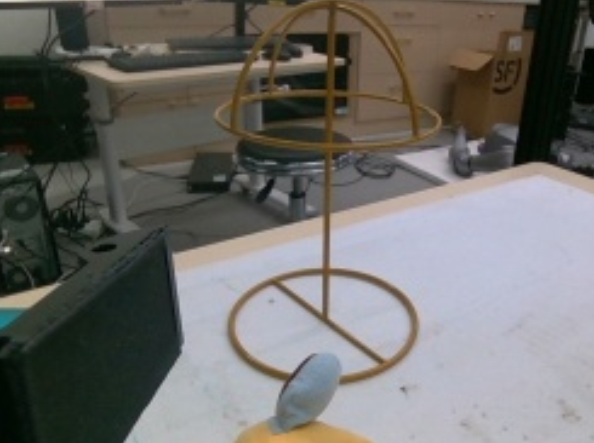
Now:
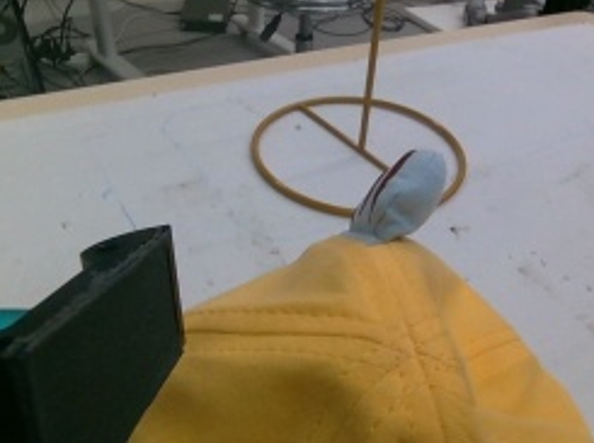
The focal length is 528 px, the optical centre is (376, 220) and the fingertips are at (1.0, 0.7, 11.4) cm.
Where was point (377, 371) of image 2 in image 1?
out of view
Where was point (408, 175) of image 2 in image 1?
[302, 378]
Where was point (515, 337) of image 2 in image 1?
out of view
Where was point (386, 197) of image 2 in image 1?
[286, 397]
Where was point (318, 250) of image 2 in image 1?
[243, 438]
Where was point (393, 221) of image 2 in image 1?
[292, 415]
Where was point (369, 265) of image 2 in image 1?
out of view
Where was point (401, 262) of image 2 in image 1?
out of view
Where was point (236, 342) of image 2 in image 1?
out of view
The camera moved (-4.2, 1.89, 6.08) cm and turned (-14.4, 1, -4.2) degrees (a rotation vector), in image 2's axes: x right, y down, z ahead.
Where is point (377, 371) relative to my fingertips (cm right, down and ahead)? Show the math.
Match in image 1: out of view, so can't triangulate
Depth ≈ 10.6 cm
Right of the camera = (x - centre x) * depth / focal length = (377 - 376) * 10.6 / 528 = 0.0 cm
Down from the camera = (y - centre y) * depth / focal length = (371 - 220) * 10.6 / 528 = 3.0 cm
From the fingertips = (right, down, depth) - fingertips = (0.0, 3.0, 10.6) - (1.0, 0.7, 11.4) = (-1.0, 2.3, -0.8) cm
Is that point where the fingertips would close? no
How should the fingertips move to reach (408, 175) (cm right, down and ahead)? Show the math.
Match in image 1: (302, 378)
Lens distortion: small
With the camera's turn undone = (302, 378) rotated by (14.4, -1, 4.2) degrees = (290, 235)
Shift in x = 290 - 408 = -118 px
Pixels from centre = 290 - 376 = -86 px
Depth = (focal length * move right - pixels from centre * move ahead) / shift = (528 * (-4.2) - (-86) * 6.08) / (-118) = (-2217.6 - (-522.88)) / (-118) = -1694.72 / (-118) = 14.4 cm
Right of the camera = (x - centre x) * depth / focal length = (408 - 376) * 14.4 / 528 = 0.9 cm
Down from the camera = (y - centre y) * depth / focal length = (175 - 220) * 14.4 / 528 = -1.2 cm
From the fingertips = (right, down, depth) - fingertips = (0.9, -1.2, 14.4) - (1.0, 0.7, 11.4) = (-0.1, -1.9, 3.0) cm
Is that point where the fingertips would close? no
